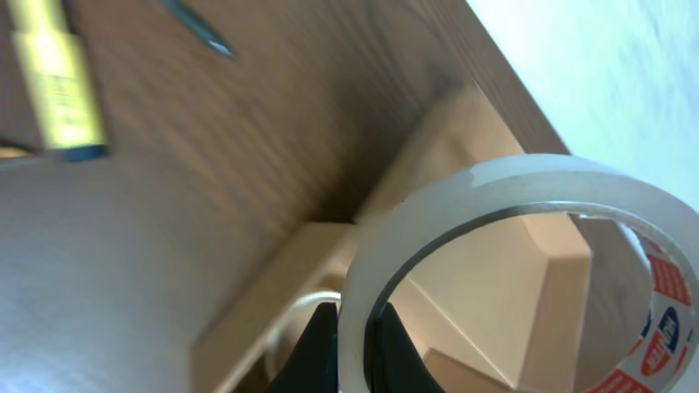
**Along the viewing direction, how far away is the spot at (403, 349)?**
approx. 6.7 centimetres

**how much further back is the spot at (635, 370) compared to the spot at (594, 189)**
approx. 3.0 centimetres

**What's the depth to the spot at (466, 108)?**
approx. 27.3 centimetres

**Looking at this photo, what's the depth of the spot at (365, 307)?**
approx. 8.2 centimetres

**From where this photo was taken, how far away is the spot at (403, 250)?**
approx. 7.8 centimetres

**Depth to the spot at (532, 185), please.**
approx. 7.4 centimetres

